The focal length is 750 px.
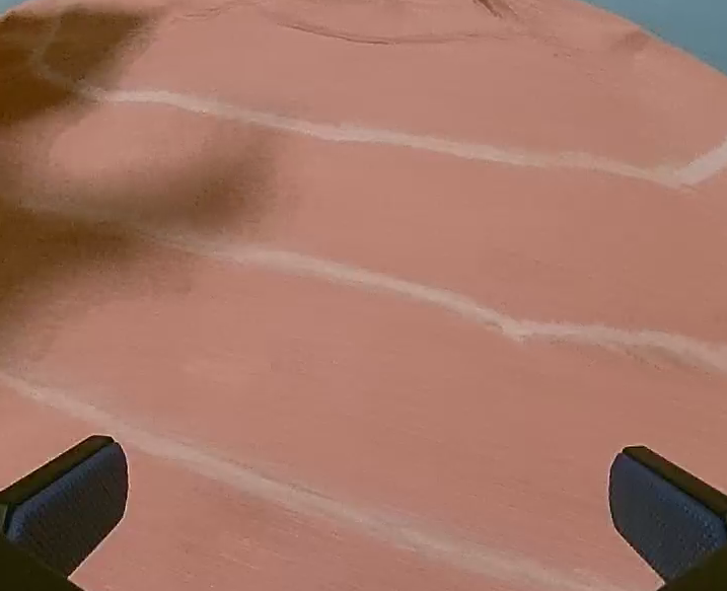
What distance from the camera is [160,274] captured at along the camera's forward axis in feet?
0.951

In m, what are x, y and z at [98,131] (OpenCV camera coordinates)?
(-0.134, -0.083, 0.362)

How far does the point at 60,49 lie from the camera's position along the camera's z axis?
420mm

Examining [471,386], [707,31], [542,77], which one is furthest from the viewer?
[707,31]

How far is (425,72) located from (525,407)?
0.673 ft

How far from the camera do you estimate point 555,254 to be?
11.02 inches

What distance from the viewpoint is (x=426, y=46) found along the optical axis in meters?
0.394

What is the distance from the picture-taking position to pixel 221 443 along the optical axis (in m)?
0.235

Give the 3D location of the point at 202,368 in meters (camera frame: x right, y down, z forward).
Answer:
(-0.055, 0.025, 0.256)

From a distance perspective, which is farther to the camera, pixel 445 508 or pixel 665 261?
pixel 665 261

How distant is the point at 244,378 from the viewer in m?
0.252

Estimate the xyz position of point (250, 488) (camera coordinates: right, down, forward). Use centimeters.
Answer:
(-3.4, 5.8, 22.3)

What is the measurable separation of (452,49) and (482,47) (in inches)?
0.63

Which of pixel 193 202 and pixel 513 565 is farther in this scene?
pixel 193 202

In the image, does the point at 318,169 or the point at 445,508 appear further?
the point at 318,169

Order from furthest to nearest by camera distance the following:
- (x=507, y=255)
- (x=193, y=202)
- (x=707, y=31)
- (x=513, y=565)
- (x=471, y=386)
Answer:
(x=707, y=31) > (x=193, y=202) > (x=507, y=255) > (x=471, y=386) > (x=513, y=565)

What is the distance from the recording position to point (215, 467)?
229 mm

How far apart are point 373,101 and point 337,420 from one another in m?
0.181

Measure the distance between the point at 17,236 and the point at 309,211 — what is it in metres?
0.132

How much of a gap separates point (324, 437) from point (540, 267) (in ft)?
0.340

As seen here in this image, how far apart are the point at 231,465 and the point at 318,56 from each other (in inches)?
9.70

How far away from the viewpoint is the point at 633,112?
0.342 metres

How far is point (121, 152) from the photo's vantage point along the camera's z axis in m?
0.348
